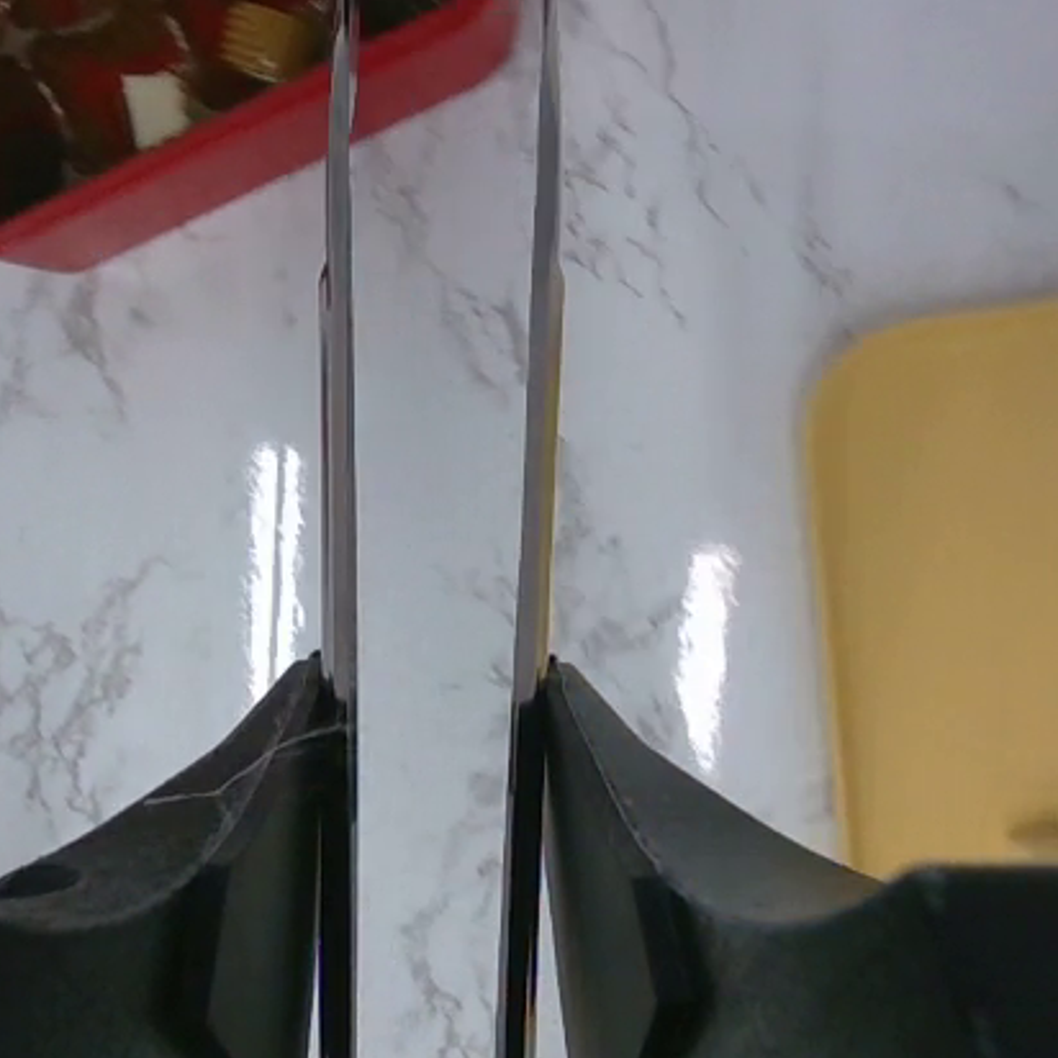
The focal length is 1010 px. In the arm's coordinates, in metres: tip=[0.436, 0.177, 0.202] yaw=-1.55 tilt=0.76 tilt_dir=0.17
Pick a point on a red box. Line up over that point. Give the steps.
Red box: at (432, 57)
Spot straight below the gripper: (522, 545)
Gap right in the picture ≈ -0.021 m
Gap up in the picture ≈ 0.139 m
Picture right, in the arm's axes = (cos(yaw), sin(yaw)) = (cos(-1.55), sin(-1.55)) = (0.021, -1.000)
Picture up, in the arm's axes = (-sin(yaw), cos(yaw)) = (1.000, 0.021)
Move = gap right * picture right + gap up * picture up = -0.021 * (0.021, -1.000) + 0.139 * (1.000, 0.021) = (0.139, 0.024) m
New position = tip + move = (0.436, 0.177) + (0.139, 0.024) = (0.575, 0.201) m
Length of the move = sqrt(0.139^2 + 0.024^2) = 0.141 m
Already lined up (within 0.02 m)? 0.141 >= 0.02, so no
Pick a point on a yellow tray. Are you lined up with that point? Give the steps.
Yellow tray: at (1043, 478)
Spot straight below the gripper: (522, 545)
Gap right in the picture ≈ 0.160 m
Gap up in the picture ≈ 0.022 m
Picture right, in the arm's axes = (cos(yaw), sin(yaw)) = (cos(-1.55), sin(-1.55)) = (0.021, -1.000)
Picture up, in the arm's axes = (-sin(yaw), cos(yaw)) = (1.000, 0.021)
Move = gap right * picture right + gap up * picture up = 0.160 * (0.021, -1.000) + 0.022 * (1.000, 0.021) = (0.025, -0.160) m
New position = tip + move = (0.436, 0.177) + (0.025, -0.160) = (0.461, 0.017) m
Length of the move = sqrt(0.025^2 + (-0.160)^2) = 0.162 m
Lined up (within 0.02 m)? 0.162 >= 0.02, so no
